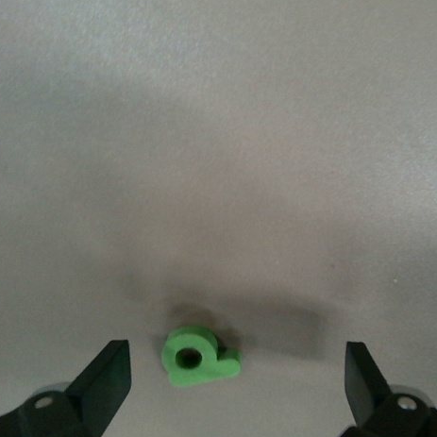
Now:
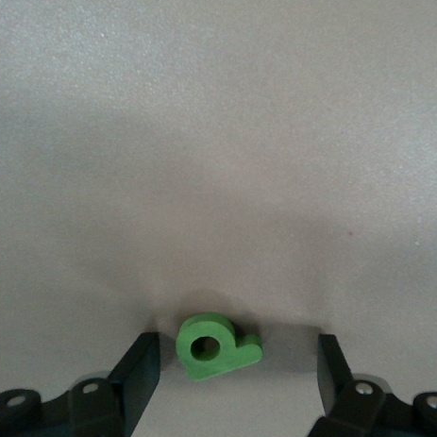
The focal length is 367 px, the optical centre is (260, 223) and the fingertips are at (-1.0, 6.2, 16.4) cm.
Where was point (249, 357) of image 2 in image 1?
[228, 370]
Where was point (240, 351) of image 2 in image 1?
[220, 364]
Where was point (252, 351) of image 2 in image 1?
[231, 365]
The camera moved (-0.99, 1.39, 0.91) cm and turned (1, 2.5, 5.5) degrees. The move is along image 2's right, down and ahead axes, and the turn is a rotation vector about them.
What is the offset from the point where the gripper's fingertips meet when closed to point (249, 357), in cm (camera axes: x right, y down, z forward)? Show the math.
In image 1: (228, 370)
Lens distortion: small
Corrected for the turn = (228, 370) rotated by (-1, -2.5, -5.5) degrees = (226, 381)
Shift in y = 381 - 357 = 24 px
Pixels from centre = 381 - 223 = 158 px
Depth = (focal length * move down - pixels from centre * move ahead) / shift = (367 * 1.39 - 158 * 0.91) / 24 = (510.13 - 143.78) / 24 = 366.35 / 24 = 15.3 cm
Right of the camera = (x - centre x) * depth / focal length = (249 - 260) * 15.3 / 367 = -0.5 cm
Down from the camera = (y - centre y) * depth / focal length = (357 - 223) * 15.3 / 367 = 5.6 cm
Offset = (right, down, depth) - fingertips = (-0.5, 5.6, 15.3) - (-1.0, 6.2, 16.4) = (0.5, -0.6, -1.1) cm
Between the fingers? yes
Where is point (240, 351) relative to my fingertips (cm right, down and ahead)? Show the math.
In image 1: (220, 364)
Lens distortion: small
Corrected for the turn = (220, 364) rotated by (-1, -2.5, -5.5) degrees = (218, 376)
Shift in y = 376 - 351 = 25 px
Pixels from centre = 376 - 223 = 153 px
Depth = (focal length * move down - pixels from centre * move ahead) / shift = (367 * 1.39 - 153 * 0.91) / 25 = (510.13 - 139.23) / 25 = 370.9 / 25 = 14.8 cm
Right of the camera = (x - centre x) * depth / focal length = (240 - 260) * 14.8 / 367 = -0.8 cm
Down from the camera = (y - centre y) * depth / focal length = (351 - 223) * 14.8 / 367 = 5.2 cm
Offset = (right, down, depth) - fingertips = (-0.8, 5.2, 14.8) - (-1.0, 6.2, 16.4) = (0.2, -1.0, -1.6) cm
Between the fingers? maybe
